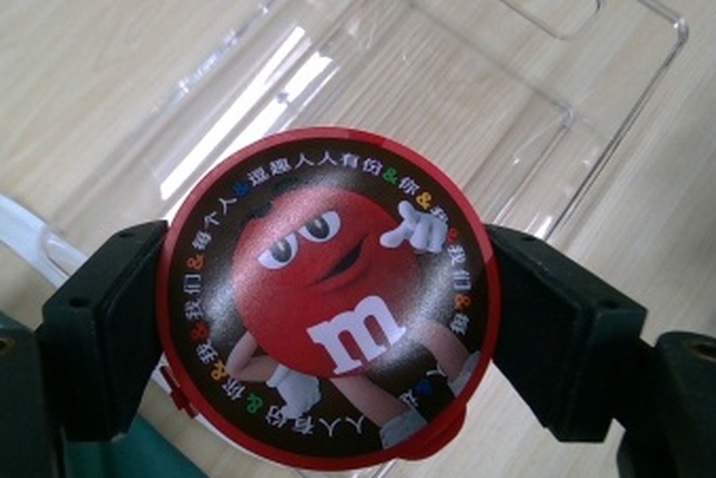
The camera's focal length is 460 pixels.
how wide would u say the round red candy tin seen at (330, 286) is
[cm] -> 6.1
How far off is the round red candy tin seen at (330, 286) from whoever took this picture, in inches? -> 3.2
